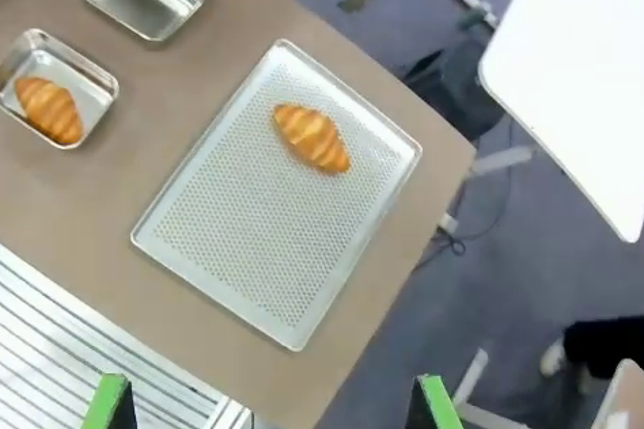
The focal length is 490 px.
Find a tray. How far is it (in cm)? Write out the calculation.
Pixel: (245, 224)
Edges: (201, 136), (363, 250)
Size in pixels = sqrt((363 - 201)^2 + (250 - 136)^2) = 198 px
Actual size: about 30.8 cm
Depth = focal length * actual size / size in pixels = 490 * 30.8 / 198 = 76.2 cm
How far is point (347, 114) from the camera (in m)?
0.78
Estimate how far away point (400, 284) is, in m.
0.79
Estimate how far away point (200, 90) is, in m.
0.73
